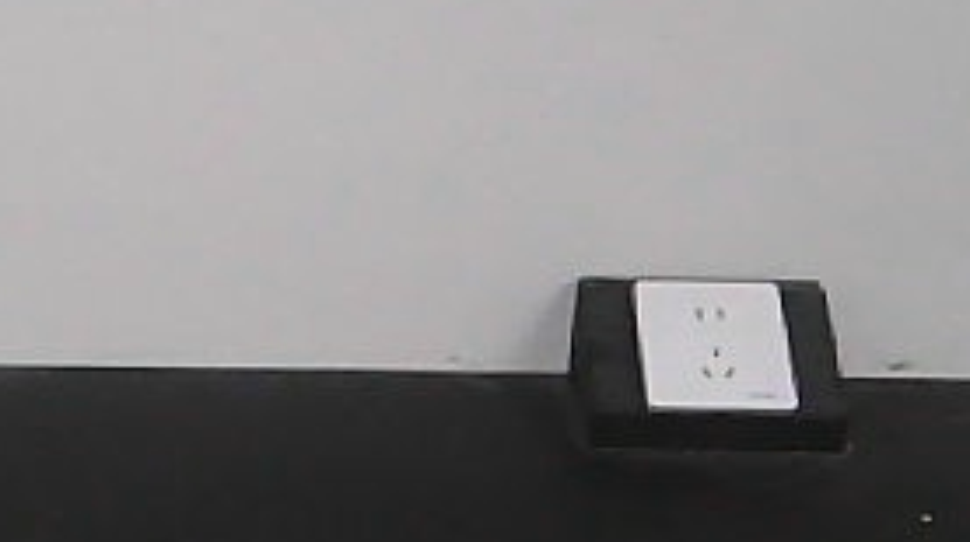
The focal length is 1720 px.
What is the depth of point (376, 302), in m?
1.069
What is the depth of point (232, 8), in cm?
99.4
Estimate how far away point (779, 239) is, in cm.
103.9
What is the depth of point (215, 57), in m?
1.007
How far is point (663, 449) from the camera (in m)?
0.990
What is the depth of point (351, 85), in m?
1.012
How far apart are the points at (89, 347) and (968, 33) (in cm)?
55.6
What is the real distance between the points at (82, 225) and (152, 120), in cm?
8.1
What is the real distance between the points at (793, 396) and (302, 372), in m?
0.294
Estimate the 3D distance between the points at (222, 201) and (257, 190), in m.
0.022
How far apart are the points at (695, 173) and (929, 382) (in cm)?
21.6
